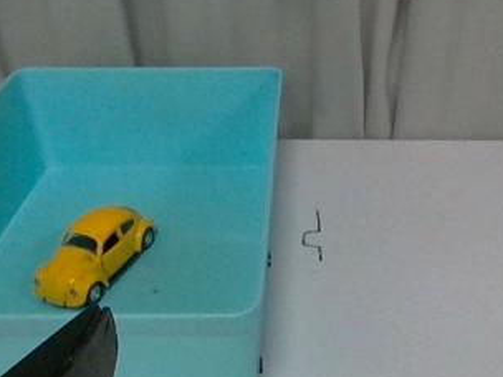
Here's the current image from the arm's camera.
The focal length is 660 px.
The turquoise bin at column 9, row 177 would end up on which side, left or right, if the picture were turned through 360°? left
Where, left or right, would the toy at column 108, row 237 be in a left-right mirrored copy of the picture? right
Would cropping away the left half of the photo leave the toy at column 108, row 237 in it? no
